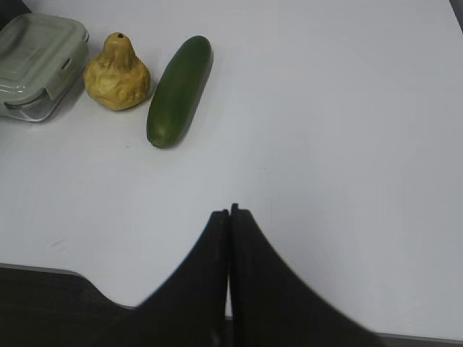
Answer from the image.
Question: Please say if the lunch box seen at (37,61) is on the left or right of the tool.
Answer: That's left.

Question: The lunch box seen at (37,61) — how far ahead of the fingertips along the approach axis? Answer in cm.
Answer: I'd say 31.8 centimetres.

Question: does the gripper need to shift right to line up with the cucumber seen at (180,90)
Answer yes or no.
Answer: No

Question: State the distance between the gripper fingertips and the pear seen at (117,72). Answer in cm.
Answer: approx 32.9 centimetres

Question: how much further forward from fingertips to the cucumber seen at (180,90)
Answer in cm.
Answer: Around 31.0 centimetres forward.

